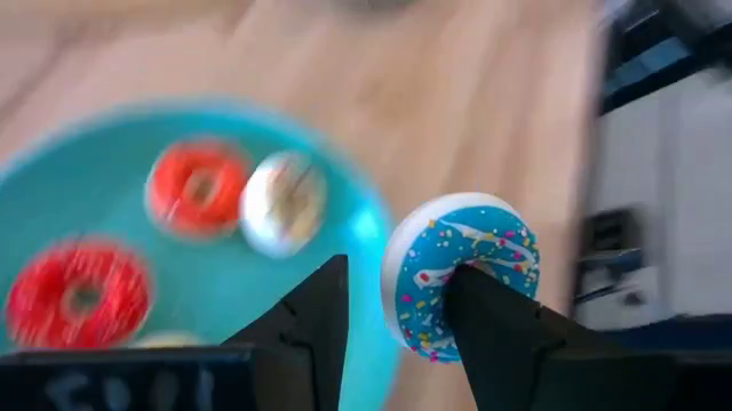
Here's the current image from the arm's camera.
What's the distance to the teal plate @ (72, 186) from the camera position? Answer in cm. Format: JSON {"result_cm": 16.3}
Determine how far the end effector tips are from the blue-white donut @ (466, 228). Answer in cm. Format: JSON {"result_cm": 2.7}
How far must I translate sideways so my jaws align with the teal plate? Answer in cm. Format: JSON Count right as positive. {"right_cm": -14.2}
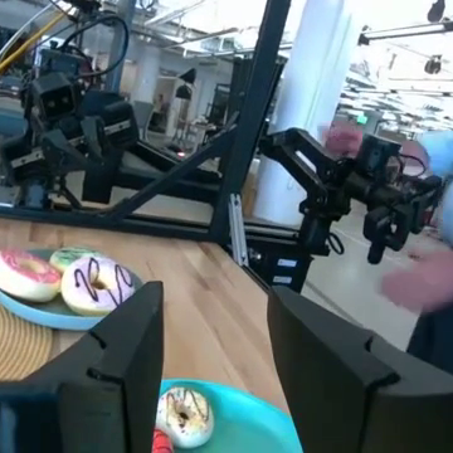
What's the distance to the white-purple donut @ (96, 281) from the camera position? Answer in cm. Format: JSON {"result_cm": 39.7}
Determine how far the end effector tips are from the teal plate @ (254, 428). Answer in cm. Format: JSON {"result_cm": 20.6}
How far must I translate sideways so my jaws align with the white-purple donut @ (96, 281)? Answer in cm. Format: JSON Positive means right. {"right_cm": -9.7}
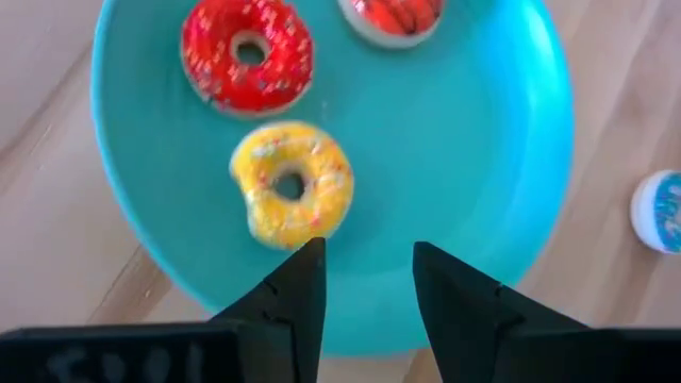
What's the distance to the cream mini donut @ (287, 148) from the camera position? Answer in cm. Format: JSON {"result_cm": 12.1}
Determine how far the end effector tips are from the red sprinkled mini donut @ (251, 89). Answer in cm. Format: JSON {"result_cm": 7.3}
How far must I translate sideways so my jaws align with the teal plate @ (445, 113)? Answer in cm. Format: JSON Positive means right. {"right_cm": 3.7}
